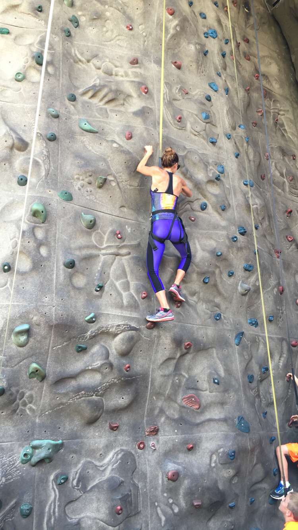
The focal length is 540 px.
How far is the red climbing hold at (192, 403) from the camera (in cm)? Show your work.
Opposite edges: (182, 402), (200, 402)
True span ≈ 14.4 cm
Span in pixels = 200 - 182 = 18 px
Distance = focal length × true span / span in pixels = 540 × 14.4 / 18 = 432.0 cm
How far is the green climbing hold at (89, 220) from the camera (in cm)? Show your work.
Opposite edges: (88, 214), (88, 229)
True span ≈ 12.0 cm
Span in pixels = 229 - 214 = 15 px
Distance = focal length × true span / span in pixels = 540 × 12.0 / 15 = 432.0 cm
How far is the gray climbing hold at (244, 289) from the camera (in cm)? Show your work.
Opposite edges: (241, 281), (242, 295)
True span ≈ 13.7 cm
Span in pixels = √((242 - 241)² + (295 - 281)²) = 14 px
Distance = focal length × true span / span in pixels = 540 × 13.7 / 14 = 528.4 cm
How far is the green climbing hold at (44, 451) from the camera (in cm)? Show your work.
Opposite edges: (30, 445), (62, 445)
True span ≈ 22.0 cm
Span in pixels = 62 - 30 = 32 px
Distance = focal length × true span / span in pixels = 540 × 22.0 / 32 = 371.2 cm
